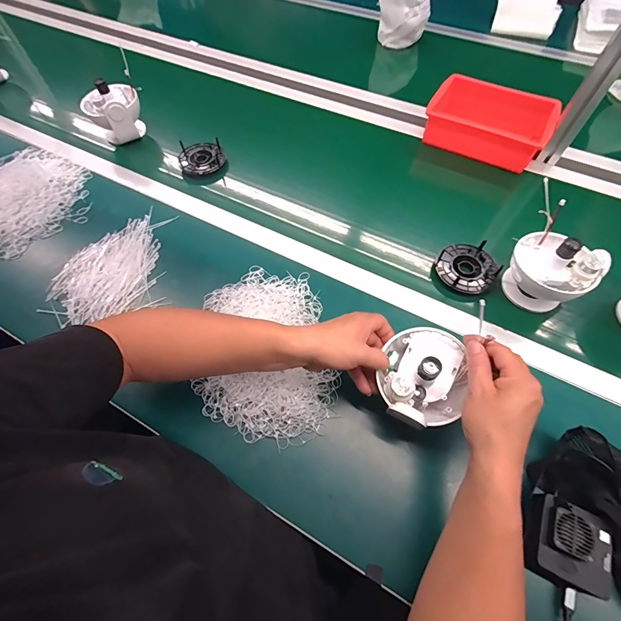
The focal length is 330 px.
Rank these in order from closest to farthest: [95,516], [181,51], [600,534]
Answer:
[95,516] < [600,534] < [181,51]

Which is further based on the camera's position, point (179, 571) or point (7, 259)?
point (7, 259)

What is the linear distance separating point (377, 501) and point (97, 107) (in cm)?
89.3

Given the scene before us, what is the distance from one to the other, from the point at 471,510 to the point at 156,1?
1831mm

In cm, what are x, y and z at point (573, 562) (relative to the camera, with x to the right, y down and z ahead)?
(27.6, 26.5, 35.0)

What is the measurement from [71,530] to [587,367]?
658mm

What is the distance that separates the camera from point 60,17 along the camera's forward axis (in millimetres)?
1110

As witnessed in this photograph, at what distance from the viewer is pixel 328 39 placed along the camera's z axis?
1.44 meters

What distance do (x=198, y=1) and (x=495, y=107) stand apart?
1.27 m

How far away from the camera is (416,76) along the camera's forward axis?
3.441 ft

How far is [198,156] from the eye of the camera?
2.385ft

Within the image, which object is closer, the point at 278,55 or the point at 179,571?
the point at 179,571

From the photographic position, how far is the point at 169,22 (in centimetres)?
135.2

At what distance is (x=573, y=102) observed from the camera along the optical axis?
61.0cm

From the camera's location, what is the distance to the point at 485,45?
38.64 inches

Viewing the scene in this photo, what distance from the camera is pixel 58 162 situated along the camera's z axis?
2.333 ft

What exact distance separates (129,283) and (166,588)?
0.47 m

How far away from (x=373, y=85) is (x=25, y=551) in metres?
1.27

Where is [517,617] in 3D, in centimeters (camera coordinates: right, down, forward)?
(16.9, 25.1, 27.3)

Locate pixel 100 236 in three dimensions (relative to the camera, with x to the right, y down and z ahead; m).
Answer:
(-0.392, -0.138, 0.621)

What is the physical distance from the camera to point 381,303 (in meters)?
0.55

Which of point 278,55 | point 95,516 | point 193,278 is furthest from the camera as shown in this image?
point 278,55

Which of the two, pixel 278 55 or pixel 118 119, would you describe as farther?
pixel 278 55
